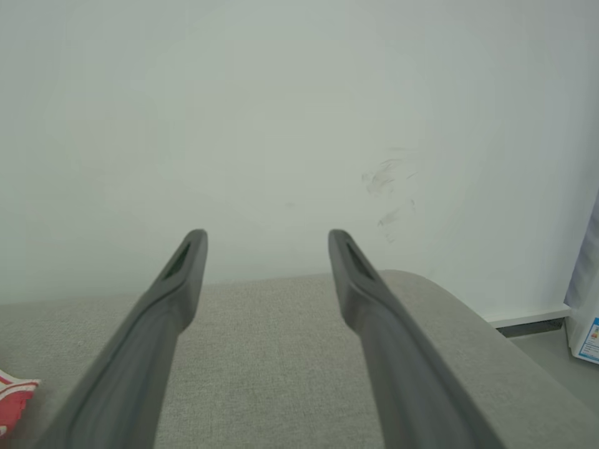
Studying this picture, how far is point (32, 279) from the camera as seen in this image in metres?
0.548

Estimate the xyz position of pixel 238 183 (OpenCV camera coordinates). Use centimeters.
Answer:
(-11.7, -8.0, 57.3)

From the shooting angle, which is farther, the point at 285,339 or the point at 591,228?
the point at 591,228

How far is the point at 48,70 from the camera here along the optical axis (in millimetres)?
445

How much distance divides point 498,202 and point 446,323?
17.61 inches

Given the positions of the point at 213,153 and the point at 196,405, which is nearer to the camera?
the point at 196,405

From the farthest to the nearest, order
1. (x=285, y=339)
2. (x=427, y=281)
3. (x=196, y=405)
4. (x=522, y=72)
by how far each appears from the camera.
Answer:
(x=522, y=72), (x=427, y=281), (x=285, y=339), (x=196, y=405)

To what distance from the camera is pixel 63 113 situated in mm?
470

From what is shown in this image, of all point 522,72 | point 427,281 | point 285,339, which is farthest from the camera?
point 522,72

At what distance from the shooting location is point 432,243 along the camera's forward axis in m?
0.708

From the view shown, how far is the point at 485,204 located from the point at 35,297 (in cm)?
98.2

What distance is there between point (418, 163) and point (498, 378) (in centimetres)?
43.0

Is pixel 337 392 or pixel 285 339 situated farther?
pixel 285 339

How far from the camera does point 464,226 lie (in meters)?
0.711

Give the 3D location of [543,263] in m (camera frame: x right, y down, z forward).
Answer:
(0.601, 0.096, 0.801)

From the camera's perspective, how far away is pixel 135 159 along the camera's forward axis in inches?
20.43

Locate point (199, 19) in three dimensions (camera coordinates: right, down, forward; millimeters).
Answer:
(-163, -337, 472)

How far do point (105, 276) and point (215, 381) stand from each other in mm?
439

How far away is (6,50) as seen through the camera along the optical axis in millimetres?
422

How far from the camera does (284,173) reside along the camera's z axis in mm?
585

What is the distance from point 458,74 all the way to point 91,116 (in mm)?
672

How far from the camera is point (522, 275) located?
799 mm

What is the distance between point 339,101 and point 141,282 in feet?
1.733
